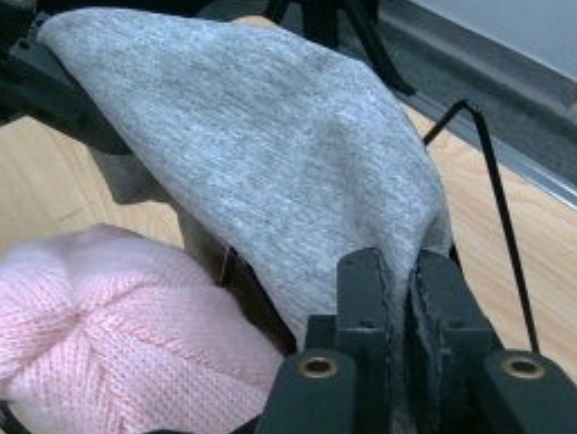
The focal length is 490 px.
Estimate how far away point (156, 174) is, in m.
0.119
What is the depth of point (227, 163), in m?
0.112
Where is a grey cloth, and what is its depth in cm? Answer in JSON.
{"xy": [263, 127], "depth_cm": 11.4}
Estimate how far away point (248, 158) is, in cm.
11.3
